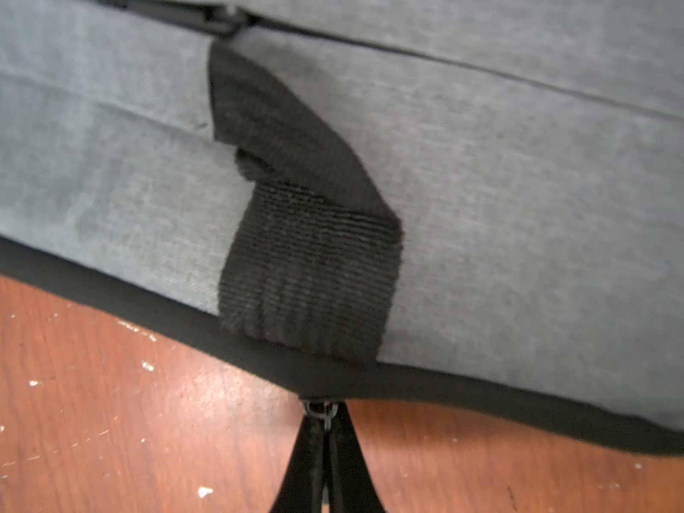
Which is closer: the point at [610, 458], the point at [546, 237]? the point at [546, 237]
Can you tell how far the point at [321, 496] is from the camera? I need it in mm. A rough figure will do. about 67 mm
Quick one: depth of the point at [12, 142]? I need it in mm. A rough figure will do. about 78 mm
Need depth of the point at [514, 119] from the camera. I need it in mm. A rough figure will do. about 75 mm
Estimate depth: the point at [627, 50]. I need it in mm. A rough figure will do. about 75 mm
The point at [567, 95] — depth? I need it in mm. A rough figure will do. about 76 mm
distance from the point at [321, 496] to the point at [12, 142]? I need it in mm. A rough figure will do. about 121 mm
